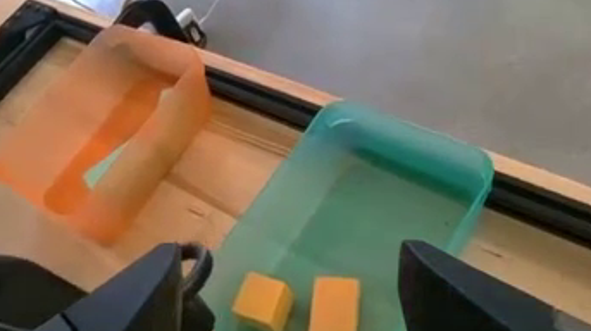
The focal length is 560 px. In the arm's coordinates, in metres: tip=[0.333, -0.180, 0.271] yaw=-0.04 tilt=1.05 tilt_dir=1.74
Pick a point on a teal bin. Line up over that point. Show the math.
Teal bin: pixel (441, 183)
Spot straight below the gripper: below the picture
Gap right in the picture ≈ 0.048 m
Gap up in the picture ≈ 0.187 m
Picture right, in the arm's axes = (cos(yaw), sin(yaw)) = (cos(-0.04), sin(-0.04)) = (0.999, -0.040)
Picture up, in the arm's axes = (-sin(yaw), cos(yaw)) = (0.040, 0.999)
Move = gap right × picture right + gap up × picture up = 0.048 × (0.999, -0.040) + 0.187 × (0.040, 0.999) = (0.055, 0.185) m
New position = tip + move = (0.333, -0.180) + (0.055, 0.185) = (0.388, 0.005) m
Distance to move = √(0.055² + 0.185²) = 0.193 m
Lined up already (within 0.02 m)? 0.193 ≥ 0.02, so no
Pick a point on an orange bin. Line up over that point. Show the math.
Orange bin: pixel (181, 114)
Spot straight below the gripper: below the picture
Gap right in the picture ≈ -0.153 m
Gap up in the picture ≈ 0.289 m
Picture right, in the arm's axes = (cos(yaw), sin(yaw)) = (cos(-0.04), sin(-0.04)) = (0.999, -0.040)
Picture up, in the arm's axes = (-sin(yaw), cos(yaw)) = (0.040, 0.999)
Move = gap right × picture right + gap up × picture up = -0.153 × (0.999, -0.040) + 0.289 × (0.040, 0.999) = (-0.141, 0.295) m
New position = tip + move = (0.333, -0.180) + (-0.141, 0.295) = (0.192, 0.115) m
Distance to move = √((-0.141)² + 0.295²) = 0.327 m
Lined up already (within 0.02 m)? 0.327 ≥ 0.02, so no
